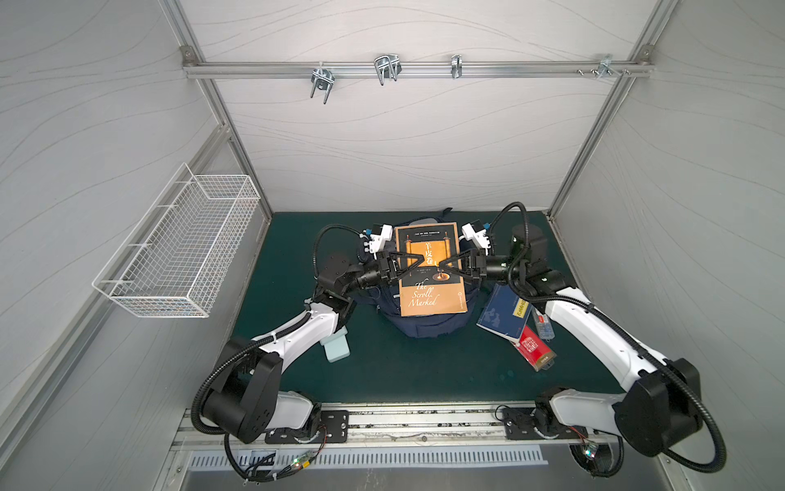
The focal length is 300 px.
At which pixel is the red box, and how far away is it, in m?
(536, 351), 0.880 m
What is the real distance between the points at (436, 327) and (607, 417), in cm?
44.0
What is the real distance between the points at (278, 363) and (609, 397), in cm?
56.6
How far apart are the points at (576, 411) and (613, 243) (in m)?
0.468
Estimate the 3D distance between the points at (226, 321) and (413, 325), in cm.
60.4
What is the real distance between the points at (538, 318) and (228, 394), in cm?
84.5
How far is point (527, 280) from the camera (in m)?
0.604
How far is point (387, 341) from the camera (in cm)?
91.3
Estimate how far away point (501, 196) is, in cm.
122.0
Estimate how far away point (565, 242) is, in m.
1.212
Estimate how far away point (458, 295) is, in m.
0.667
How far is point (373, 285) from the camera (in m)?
0.678
